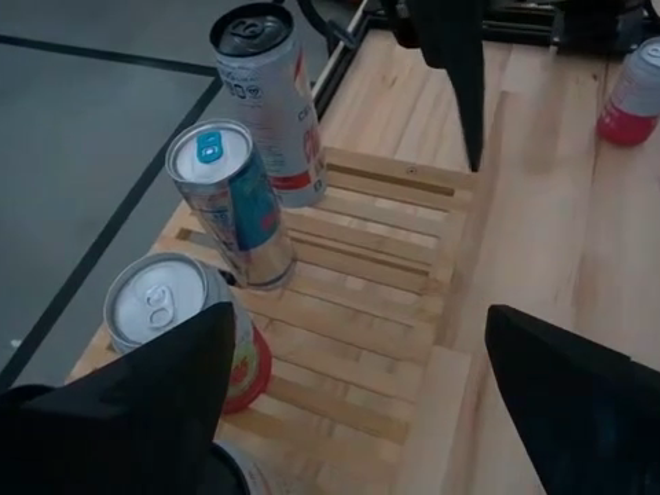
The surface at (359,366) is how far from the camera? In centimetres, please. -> 30.8cm
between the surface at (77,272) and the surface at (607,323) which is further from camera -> the surface at (77,272)
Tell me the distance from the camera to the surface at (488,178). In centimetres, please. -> 58.8cm
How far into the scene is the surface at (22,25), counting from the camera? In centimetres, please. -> 257.1cm
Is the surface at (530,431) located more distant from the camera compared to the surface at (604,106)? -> nope
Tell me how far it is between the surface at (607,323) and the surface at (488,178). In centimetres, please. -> 22.7cm
